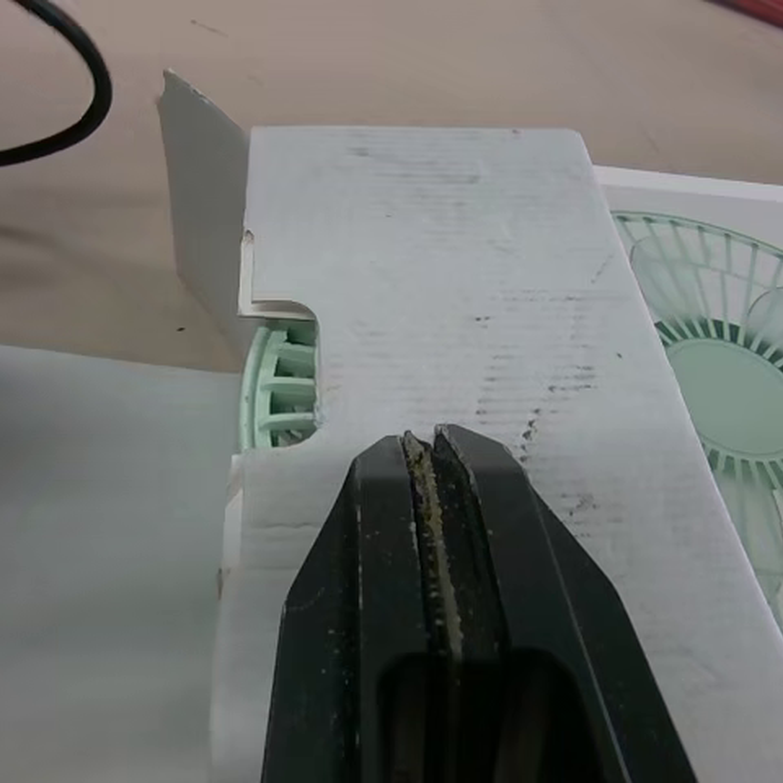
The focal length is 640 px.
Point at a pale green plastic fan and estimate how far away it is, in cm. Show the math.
Pixel: (283, 372)
Edge pixels: (242, 385), (315, 385)
Apparent size = 315 - 242 = 73 px
True size ~ 1.3 cm
Depth = focal length * true size / apparent size = 640 * 1.3 / 73 = 11.4 cm
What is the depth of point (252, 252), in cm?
12.6
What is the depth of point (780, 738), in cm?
8.5
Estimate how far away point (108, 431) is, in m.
0.19
